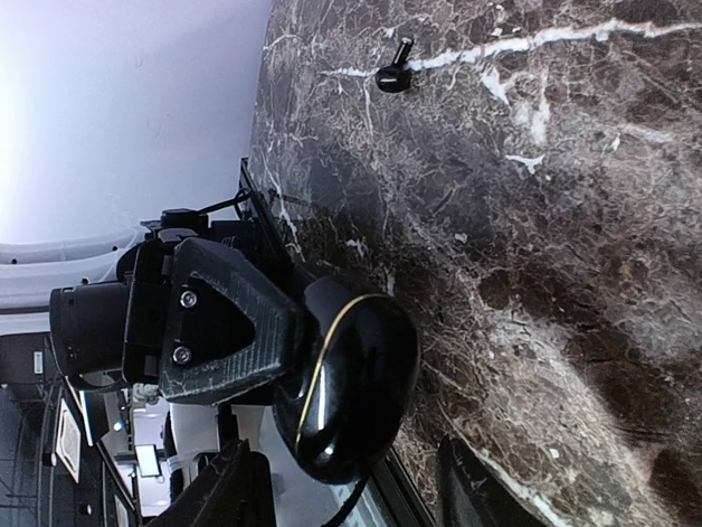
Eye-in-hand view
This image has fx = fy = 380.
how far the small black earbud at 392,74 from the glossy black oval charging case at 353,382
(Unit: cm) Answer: About 16.2 cm apart.
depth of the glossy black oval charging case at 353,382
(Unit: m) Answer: About 0.082 m.
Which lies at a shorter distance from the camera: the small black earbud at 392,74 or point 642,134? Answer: point 642,134
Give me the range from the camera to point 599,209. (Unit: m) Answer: About 0.101 m from the camera.
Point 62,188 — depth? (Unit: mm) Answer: Estimated at 506 mm.
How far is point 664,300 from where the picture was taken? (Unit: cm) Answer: Around 8.2 cm.
